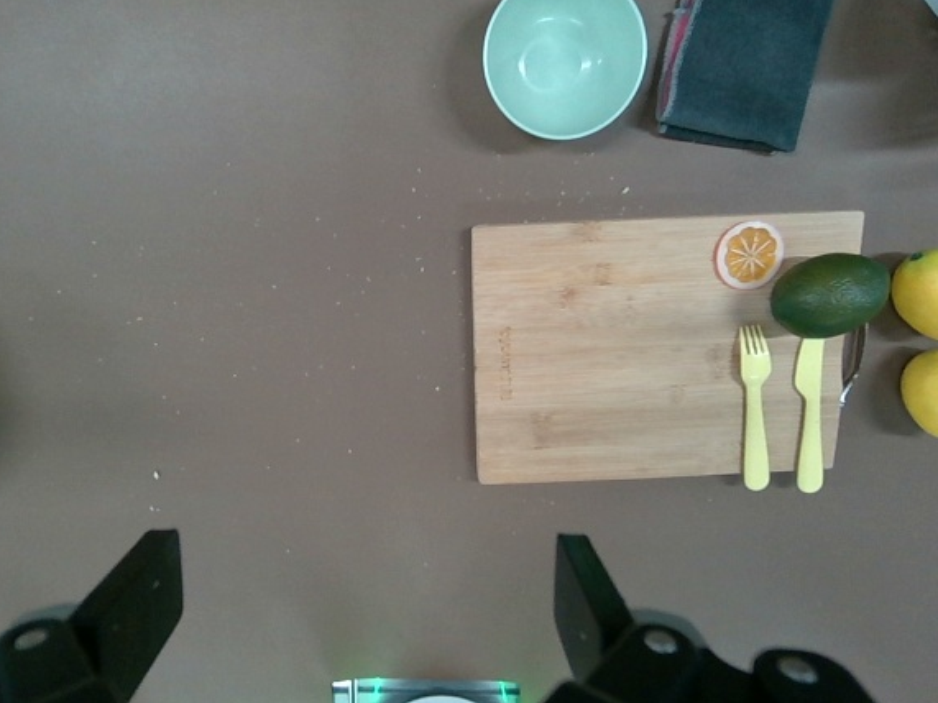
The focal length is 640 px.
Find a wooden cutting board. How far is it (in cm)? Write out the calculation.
Pixel: (606, 376)
Opposite edges: (665, 218), (676, 476)
Span in the image = √((676 − 665)² + (476 − 218)²) = 258 px
Actual span ≈ 23.8 cm
Depth = focal length × actual span ÷ span in the image = 640 × 23.8 ÷ 258 = 59.0 cm
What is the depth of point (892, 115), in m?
0.52
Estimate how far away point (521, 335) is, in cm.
55.6
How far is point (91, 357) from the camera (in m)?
0.58
